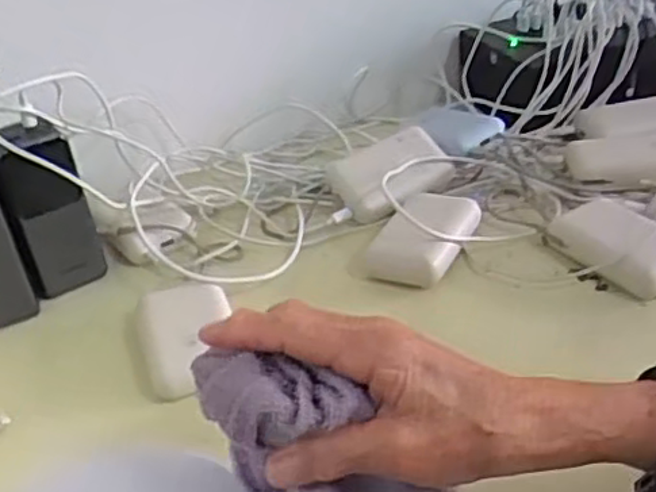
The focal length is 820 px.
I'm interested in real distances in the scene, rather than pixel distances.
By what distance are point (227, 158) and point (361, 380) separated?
435mm

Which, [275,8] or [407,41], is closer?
[275,8]

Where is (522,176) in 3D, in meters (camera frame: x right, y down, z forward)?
(0.168, -0.060, 0.699)

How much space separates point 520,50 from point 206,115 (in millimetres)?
441

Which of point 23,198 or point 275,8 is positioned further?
point 275,8

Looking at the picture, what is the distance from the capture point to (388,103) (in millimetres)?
853

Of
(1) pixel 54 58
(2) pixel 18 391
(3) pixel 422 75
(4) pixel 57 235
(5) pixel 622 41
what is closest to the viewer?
(2) pixel 18 391

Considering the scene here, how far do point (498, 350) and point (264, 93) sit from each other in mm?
605

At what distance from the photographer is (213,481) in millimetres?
429

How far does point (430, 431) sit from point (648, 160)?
1.436 feet

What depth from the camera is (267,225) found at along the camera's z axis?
70.2 centimetres

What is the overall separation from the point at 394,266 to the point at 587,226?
149 mm

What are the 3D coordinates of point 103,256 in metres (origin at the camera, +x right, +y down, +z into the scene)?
(-0.184, 0.008, 0.672)

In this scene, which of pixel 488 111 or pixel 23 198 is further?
pixel 488 111

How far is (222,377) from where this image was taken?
35.7cm

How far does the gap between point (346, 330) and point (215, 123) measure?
773mm

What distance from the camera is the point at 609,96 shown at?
778 millimetres

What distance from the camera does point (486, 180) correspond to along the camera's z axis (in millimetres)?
698

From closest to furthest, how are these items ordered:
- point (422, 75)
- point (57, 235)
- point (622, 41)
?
point (57, 235)
point (622, 41)
point (422, 75)

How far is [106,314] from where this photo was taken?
624 millimetres

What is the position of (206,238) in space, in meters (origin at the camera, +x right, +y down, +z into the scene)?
(-0.102, -0.006, 0.689)

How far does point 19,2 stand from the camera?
926mm

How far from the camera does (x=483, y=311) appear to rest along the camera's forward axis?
22.49 inches
